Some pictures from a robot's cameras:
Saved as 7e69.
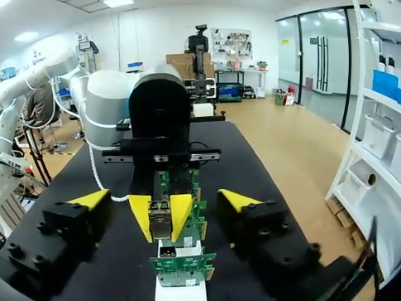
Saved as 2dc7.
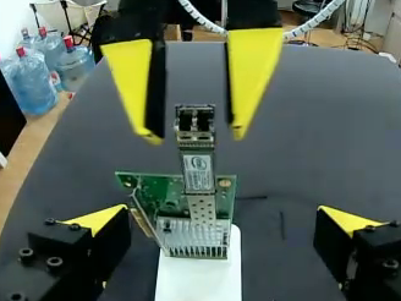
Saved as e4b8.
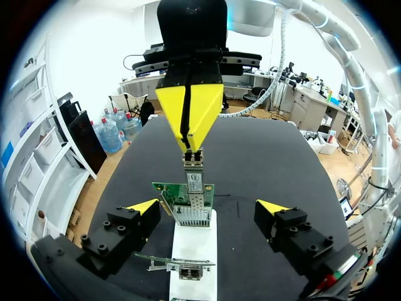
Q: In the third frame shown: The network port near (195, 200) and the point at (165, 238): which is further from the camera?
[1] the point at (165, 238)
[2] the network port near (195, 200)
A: [1] the point at (165, 238)
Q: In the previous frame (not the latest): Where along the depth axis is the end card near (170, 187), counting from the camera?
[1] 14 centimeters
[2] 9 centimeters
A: [1] 14 centimeters
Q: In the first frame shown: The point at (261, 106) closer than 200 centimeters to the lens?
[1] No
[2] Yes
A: [1] No
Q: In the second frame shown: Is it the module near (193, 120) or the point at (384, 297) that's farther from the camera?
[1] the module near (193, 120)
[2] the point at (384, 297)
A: [1] the module near (193, 120)
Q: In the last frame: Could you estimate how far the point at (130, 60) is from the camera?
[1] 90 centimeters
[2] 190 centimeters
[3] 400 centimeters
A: [2] 190 centimeters
